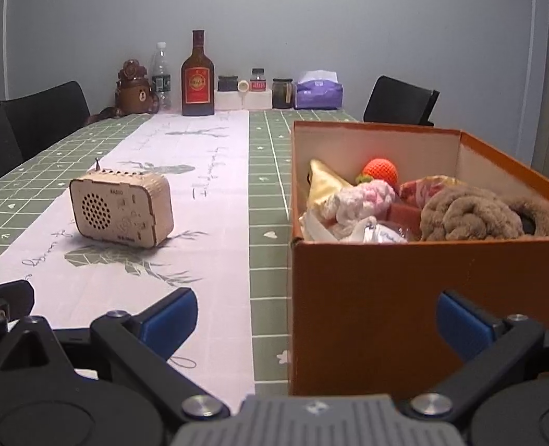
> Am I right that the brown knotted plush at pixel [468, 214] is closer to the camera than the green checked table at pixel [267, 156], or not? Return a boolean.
true
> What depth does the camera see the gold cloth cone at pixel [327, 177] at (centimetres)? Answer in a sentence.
Relative to the camera, the gold cloth cone at pixel [327, 177] sits at a depth of 41.3 centimetres.
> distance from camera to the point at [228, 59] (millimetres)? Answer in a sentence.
Looking through the camera, the point at [228, 59] is about 1198 millimetres away.
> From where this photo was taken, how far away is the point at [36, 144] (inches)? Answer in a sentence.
The point at [36, 144] appears at a camera distance of 30.6 inches.
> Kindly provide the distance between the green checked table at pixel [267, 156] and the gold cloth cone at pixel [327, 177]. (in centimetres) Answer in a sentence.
Between the green checked table at pixel [267, 156] and the gold cloth cone at pixel [327, 177], the distance is 32.3 centimetres.
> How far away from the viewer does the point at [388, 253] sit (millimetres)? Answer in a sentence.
From the lens, the point at [388, 253] is about 172 millimetres away.
